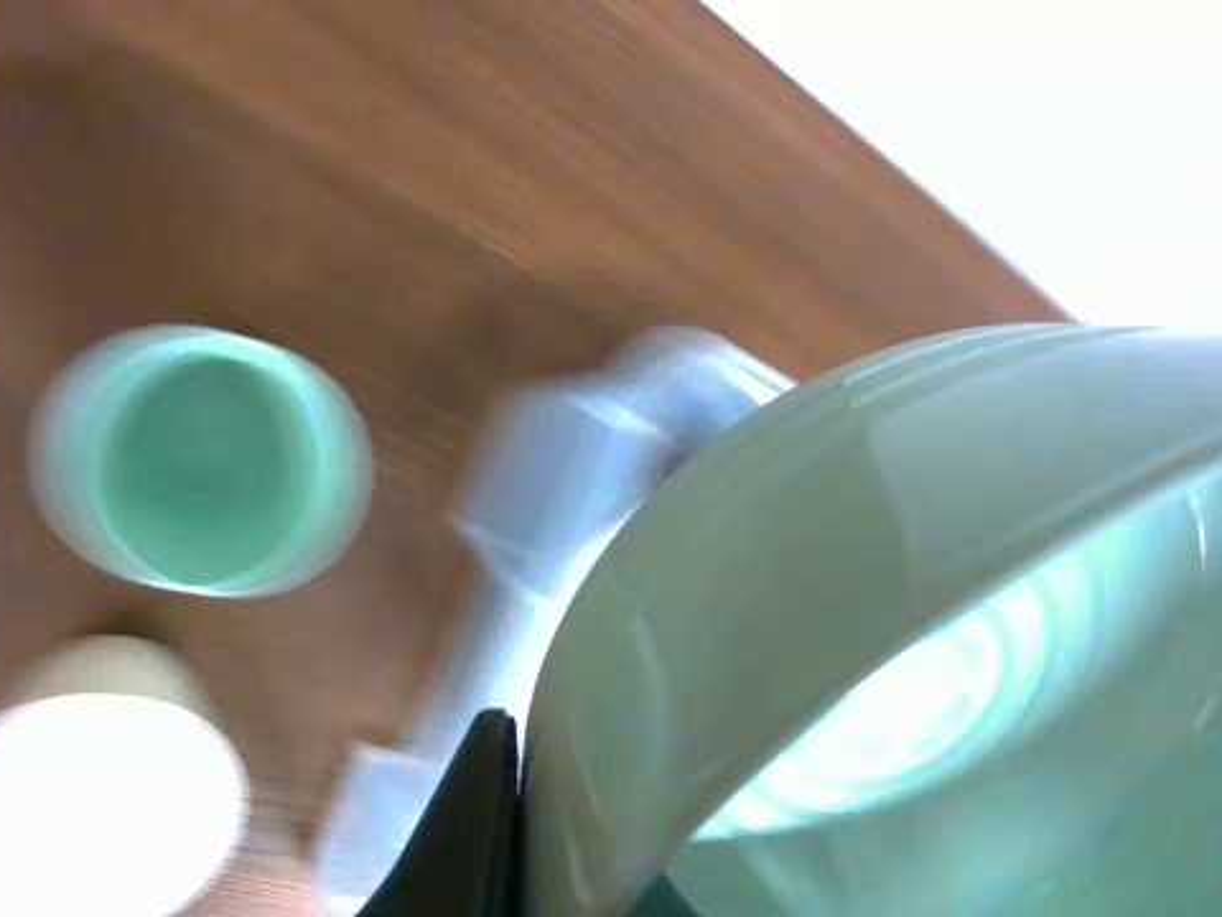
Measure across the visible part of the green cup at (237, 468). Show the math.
Real span ≈ 12.2 cm
Edges: (33, 428), (368, 494)
Span in pixels = √((368 − 33)² + (494 − 428)²) = 341 px
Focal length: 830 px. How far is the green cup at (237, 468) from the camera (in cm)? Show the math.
Depth = focal length × real span ÷ span in pixels = 830 × 12.2 ÷ 341 = 29.7 cm
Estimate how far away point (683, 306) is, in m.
0.39
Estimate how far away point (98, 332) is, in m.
0.29
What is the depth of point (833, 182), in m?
0.41
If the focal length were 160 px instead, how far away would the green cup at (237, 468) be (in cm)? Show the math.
Depth = focal length × real span ÷ span in pixels = 160 × 12.2 ÷ 341 = 5.7 cm
